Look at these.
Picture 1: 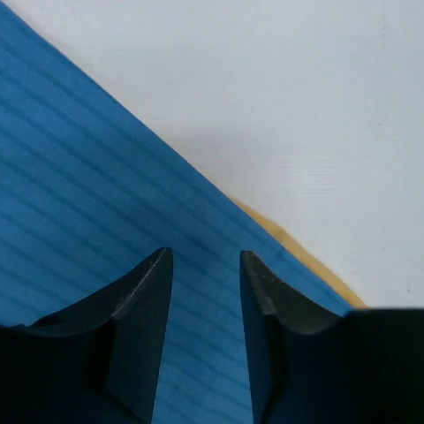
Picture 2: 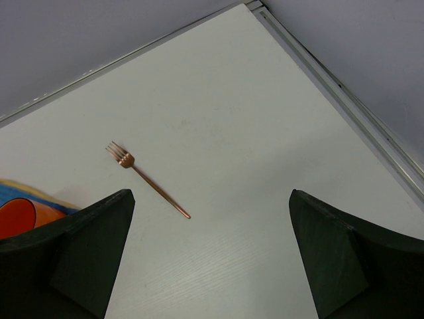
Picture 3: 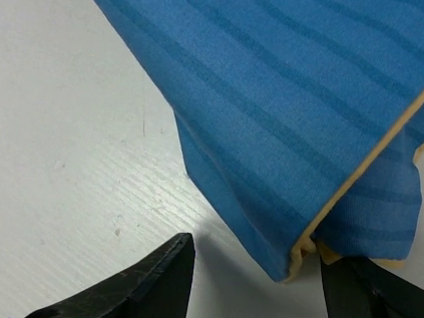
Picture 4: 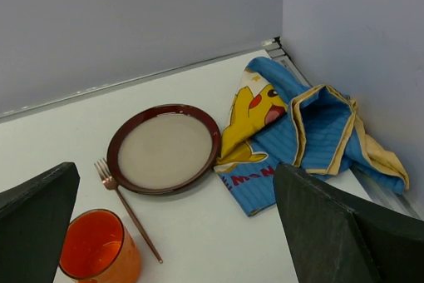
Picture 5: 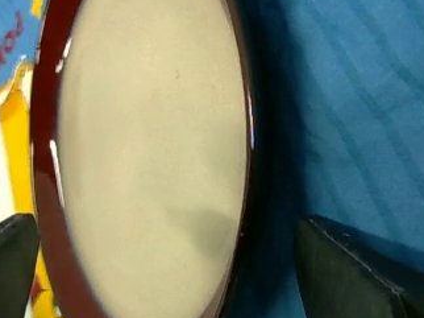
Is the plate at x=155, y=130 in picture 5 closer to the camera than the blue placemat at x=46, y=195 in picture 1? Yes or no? no
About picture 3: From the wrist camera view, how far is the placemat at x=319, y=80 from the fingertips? 2.5 inches
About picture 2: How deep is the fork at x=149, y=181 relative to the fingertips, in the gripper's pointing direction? 7.4 inches
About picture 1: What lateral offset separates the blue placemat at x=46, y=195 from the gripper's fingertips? left: 3.1 inches
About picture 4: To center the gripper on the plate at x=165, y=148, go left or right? left
